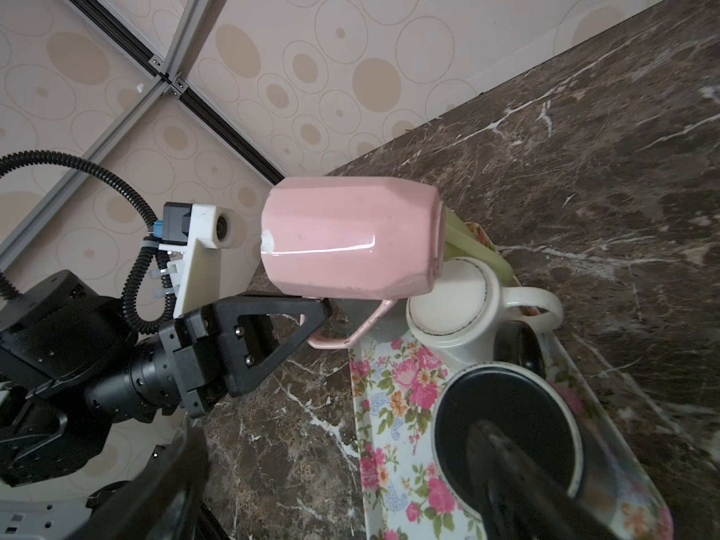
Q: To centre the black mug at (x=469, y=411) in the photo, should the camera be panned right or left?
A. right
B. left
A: A.
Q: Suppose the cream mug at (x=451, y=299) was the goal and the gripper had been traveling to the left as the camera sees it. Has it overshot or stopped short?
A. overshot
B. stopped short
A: A.
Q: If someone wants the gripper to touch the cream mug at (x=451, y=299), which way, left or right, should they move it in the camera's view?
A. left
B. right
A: B.
